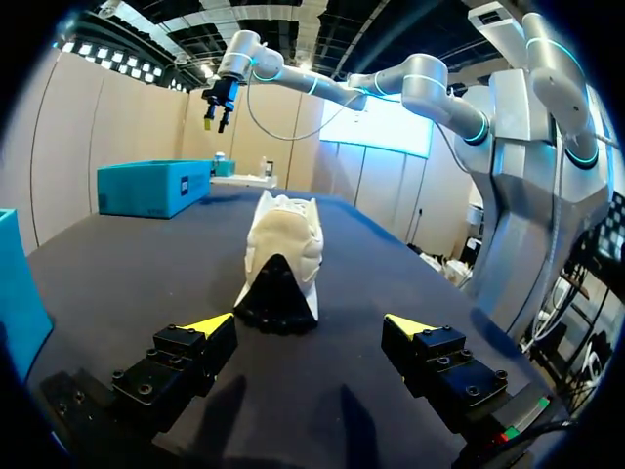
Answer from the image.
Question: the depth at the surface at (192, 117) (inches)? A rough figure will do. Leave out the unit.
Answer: 83

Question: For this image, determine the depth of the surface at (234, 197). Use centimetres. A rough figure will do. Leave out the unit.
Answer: 75

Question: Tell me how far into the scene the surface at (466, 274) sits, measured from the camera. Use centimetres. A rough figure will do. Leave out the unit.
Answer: 173

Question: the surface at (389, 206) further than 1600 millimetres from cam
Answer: yes

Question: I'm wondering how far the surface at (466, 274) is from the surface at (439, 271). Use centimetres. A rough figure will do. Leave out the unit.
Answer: 35

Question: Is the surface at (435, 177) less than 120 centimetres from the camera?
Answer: no

